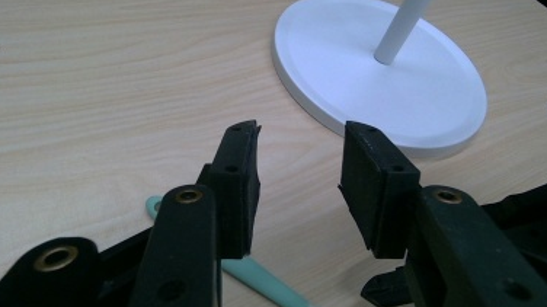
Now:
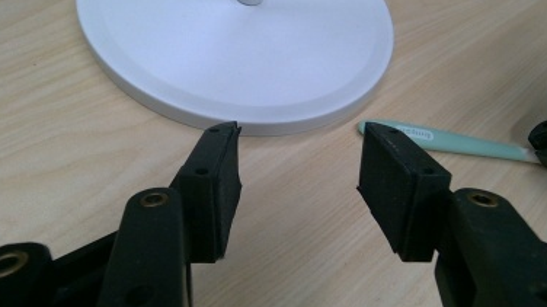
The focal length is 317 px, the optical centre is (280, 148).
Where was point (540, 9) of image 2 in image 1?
out of view
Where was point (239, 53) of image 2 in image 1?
[377, 94]
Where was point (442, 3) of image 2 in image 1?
[524, 85]
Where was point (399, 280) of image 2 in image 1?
hidden
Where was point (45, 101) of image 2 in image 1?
[253, 102]
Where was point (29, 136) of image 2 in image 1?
hidden
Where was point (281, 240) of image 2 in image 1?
hidden
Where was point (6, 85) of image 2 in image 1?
[231, 87]
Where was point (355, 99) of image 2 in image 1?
[458, 142]
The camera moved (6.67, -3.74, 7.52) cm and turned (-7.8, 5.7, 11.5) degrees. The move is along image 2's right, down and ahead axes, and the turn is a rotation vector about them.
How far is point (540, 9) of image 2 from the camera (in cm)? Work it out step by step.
In image 1: out of view, so can't triangulate
Depth ≈ 30.6 cm
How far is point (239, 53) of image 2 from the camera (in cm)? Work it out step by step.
In image 1: (377, 94)
Lens distortion: small
Corrected for the turn = (377, 94) rotated by (7.8, -5.7, -11.5) degrees = (329, 35)
Parallax in x = 329 − 239 = 90 px
Pixels from centre = 329 − 280 = 49 px
Depth = (focal length × move right − pixels from centre × move ahead) ÷ parallax = (317 × 6.67 − 49 × 7.52) ÷ 90 = (2114.39 − 368.48) ÷ 90 = 1745.91 ÷ 90 = 19.4 cm
